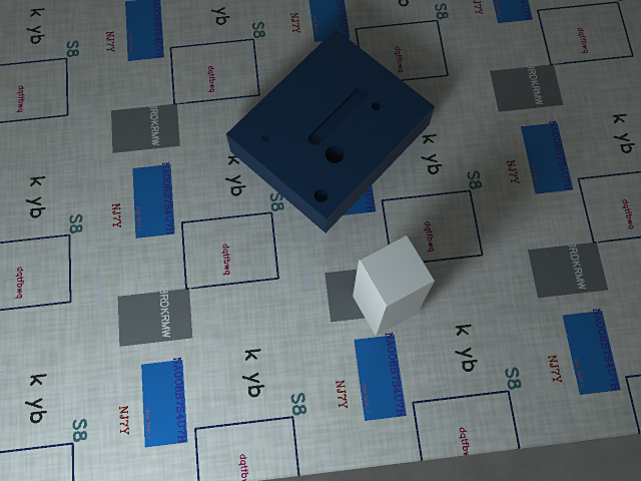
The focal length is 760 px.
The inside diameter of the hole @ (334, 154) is 2 cm.
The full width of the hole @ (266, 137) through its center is 1 cm.
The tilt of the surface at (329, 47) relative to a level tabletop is 0 deg.
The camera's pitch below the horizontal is 72 deg.
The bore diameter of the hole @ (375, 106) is 1 cm.
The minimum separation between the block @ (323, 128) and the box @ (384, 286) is 8 cm.
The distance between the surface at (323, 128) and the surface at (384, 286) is 23 cm.
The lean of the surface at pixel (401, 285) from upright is 90 deg.
